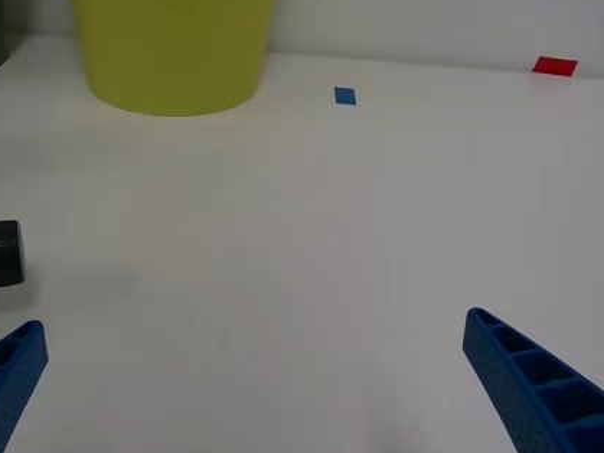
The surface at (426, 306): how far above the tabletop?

0.0 cm

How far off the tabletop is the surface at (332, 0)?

5.9 cm

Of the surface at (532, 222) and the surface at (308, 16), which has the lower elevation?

The surface at (532, 222)

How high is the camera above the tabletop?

20.9 cm

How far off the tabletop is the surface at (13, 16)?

1.6 cm

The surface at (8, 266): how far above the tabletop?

3.5 cm

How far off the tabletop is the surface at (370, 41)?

1.9 cm

